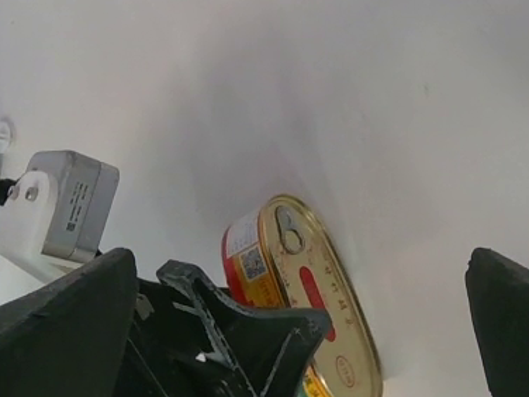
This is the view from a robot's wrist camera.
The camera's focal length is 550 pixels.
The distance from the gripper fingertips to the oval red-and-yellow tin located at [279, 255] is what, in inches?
7.1
